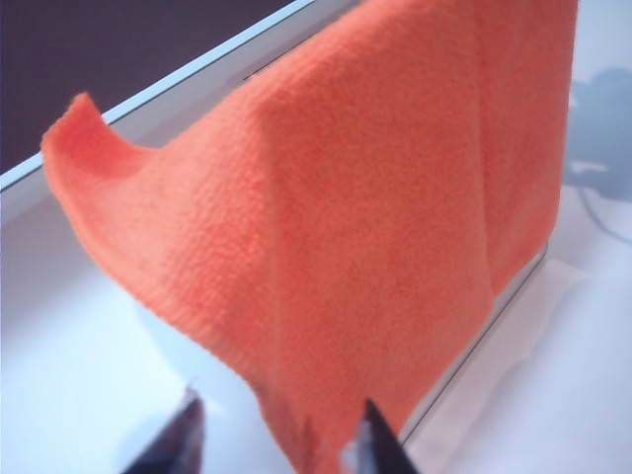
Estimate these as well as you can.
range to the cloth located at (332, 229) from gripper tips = 6 centimeters
